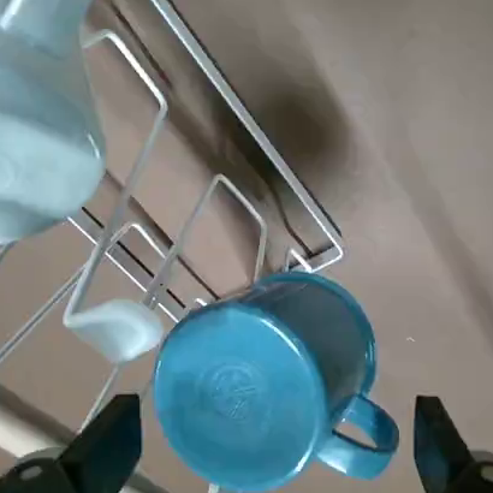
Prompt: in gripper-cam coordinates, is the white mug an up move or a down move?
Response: up

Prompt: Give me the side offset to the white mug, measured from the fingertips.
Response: left 56 mm

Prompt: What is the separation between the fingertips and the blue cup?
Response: about 17 mm

